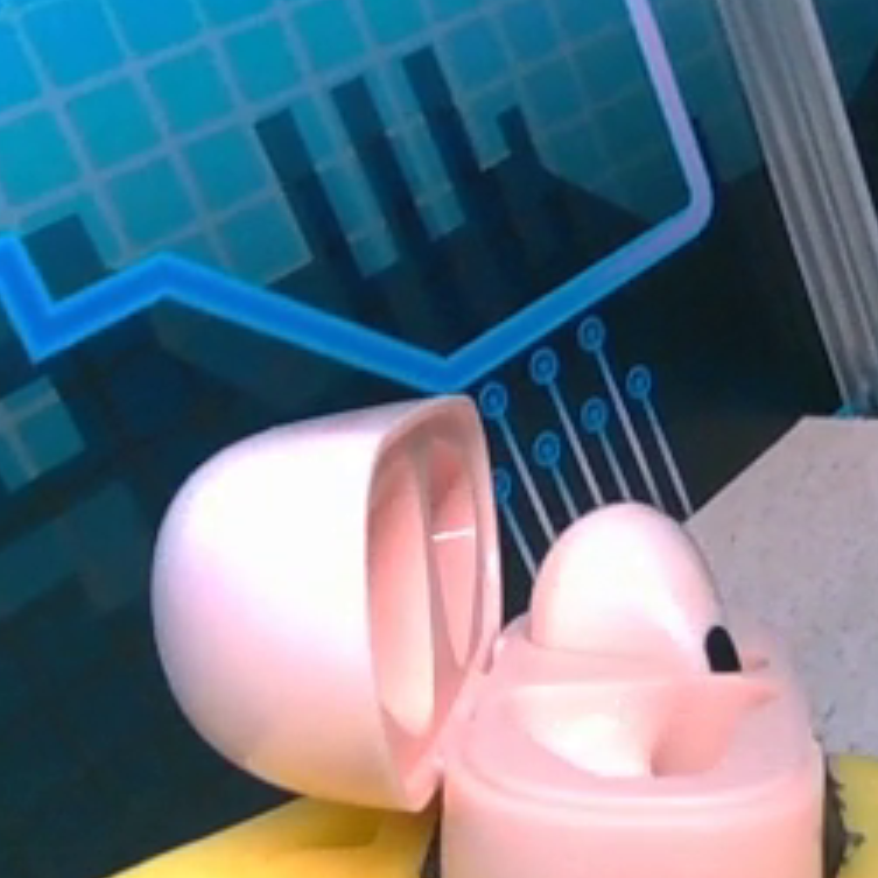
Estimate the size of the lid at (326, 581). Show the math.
True size ≈ 2.1 cm
Opposite edges: (308, 425), (352, 803)
Size in the image = √((352 - 308)² + (803 - 425)²) = 381 px
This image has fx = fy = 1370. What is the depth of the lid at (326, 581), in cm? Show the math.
Depth = focal length × true size / size in the image = 1370 × 2.1 / 381 = 7.6 cm
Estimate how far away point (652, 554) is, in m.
0.087
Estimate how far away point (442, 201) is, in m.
0.664
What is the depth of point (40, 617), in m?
0.530
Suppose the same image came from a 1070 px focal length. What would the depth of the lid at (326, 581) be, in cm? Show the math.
Depth = focal length × true size / size in the image = 1070 × 2.1 / 381 = 5.9 cm
